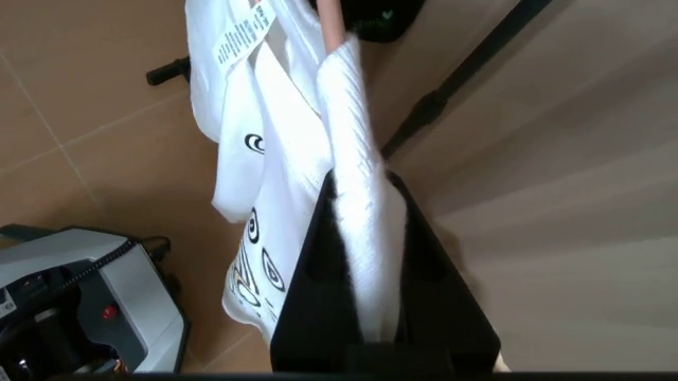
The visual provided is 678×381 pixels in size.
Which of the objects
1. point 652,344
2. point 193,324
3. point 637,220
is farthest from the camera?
point 193,324

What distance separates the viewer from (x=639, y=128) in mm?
511

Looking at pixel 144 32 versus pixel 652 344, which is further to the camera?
pixel 144 32

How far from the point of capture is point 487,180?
861mm

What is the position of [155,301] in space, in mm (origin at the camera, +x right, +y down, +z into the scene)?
(-429, 251, 791)

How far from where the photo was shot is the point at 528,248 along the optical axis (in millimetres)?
917

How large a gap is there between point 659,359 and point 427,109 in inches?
35.73

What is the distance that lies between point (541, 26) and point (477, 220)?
0.60 meters

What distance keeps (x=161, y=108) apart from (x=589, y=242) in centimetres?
131.1

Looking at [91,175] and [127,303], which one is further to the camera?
[91,175]

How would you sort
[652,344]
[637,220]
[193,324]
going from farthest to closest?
1. [193,324]
2. [652,344]
3. [637,220]

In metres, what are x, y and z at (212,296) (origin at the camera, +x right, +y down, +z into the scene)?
(-0.389, 0.319, 1.050)

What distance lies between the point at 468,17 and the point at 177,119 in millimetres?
979

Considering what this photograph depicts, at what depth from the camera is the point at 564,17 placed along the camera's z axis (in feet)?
1.61

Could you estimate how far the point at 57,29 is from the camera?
114.2cm

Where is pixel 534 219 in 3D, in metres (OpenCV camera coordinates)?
(0.479, 0.062, 0.822)

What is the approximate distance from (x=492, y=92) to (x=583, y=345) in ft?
2.81

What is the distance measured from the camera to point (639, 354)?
0.85 meters

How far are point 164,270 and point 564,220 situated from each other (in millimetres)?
1092

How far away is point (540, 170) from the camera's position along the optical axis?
71.2 cm

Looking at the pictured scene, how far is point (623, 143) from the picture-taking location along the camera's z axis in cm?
54.3

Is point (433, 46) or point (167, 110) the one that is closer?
point (433, 46)

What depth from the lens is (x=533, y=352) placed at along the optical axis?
1231mm
